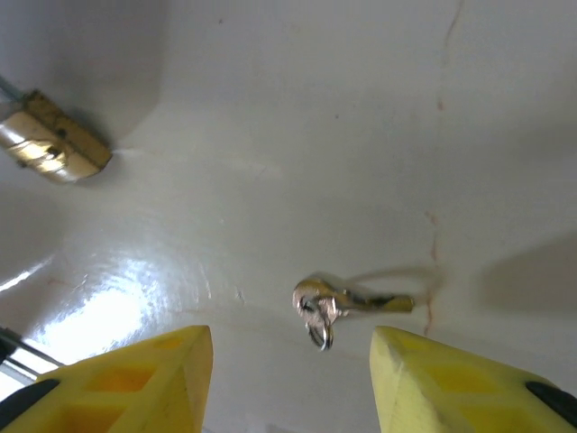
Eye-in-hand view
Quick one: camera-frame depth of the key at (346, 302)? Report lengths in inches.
4.0
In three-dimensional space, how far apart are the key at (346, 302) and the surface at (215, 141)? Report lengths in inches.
2.3
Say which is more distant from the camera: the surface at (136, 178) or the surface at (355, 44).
surface at (136, 178)
